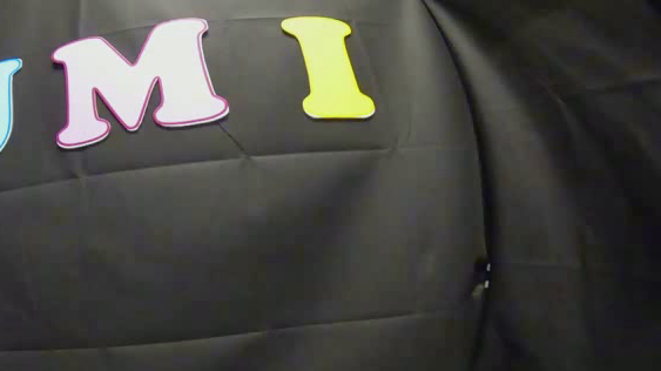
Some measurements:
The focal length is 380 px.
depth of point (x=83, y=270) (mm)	599
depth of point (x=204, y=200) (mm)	706
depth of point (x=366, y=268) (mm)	784
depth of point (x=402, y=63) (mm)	926
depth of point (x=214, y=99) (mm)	760
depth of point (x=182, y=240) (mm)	676
